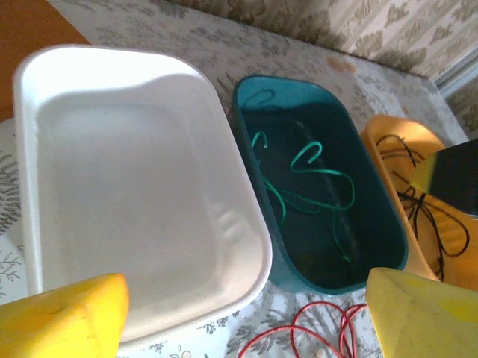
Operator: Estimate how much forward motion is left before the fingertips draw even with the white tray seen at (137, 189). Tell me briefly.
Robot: 174 mm more.
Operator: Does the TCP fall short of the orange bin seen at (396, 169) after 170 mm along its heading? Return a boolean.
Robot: True
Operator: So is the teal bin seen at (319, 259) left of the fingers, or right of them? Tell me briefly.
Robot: Confirmed: right.
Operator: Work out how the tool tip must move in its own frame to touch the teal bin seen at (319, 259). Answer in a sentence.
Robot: The hand-frame displacement from the fingertips to the teal bin seen at (319, 259) is 85 mm right, 151 mm down and 185 mm forward.
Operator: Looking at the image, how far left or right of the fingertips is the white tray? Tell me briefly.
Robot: Approximately 102 mm left.
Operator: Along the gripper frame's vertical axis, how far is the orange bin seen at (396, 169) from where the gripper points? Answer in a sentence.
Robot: The up/down move of the end effector in its own frame that lines it up with the orange bin seen at (396, 169) is 115 mm down.
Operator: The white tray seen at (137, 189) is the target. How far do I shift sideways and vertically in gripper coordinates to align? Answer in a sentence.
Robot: Move the gripper 102 mm left and 57 mm down.
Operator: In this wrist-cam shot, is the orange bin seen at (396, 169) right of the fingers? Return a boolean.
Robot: True
